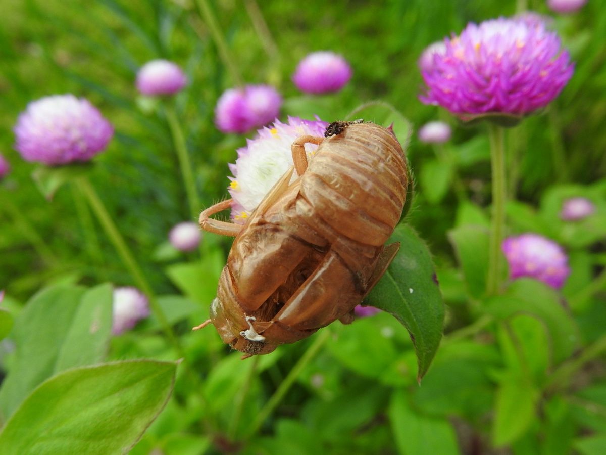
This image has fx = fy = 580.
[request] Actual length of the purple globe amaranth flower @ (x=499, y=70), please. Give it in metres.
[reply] around 0.023 metres
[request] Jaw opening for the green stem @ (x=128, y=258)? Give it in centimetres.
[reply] around 0.2 centimetres
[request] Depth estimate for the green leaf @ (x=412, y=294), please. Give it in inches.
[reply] around 2.8 inches
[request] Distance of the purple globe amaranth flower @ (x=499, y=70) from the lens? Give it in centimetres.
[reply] around 8.9 centimetres
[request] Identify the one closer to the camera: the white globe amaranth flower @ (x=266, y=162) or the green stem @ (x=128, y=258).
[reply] the white globe amaranth flower
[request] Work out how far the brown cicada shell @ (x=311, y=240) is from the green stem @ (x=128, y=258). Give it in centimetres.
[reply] around 6.1 centimetres
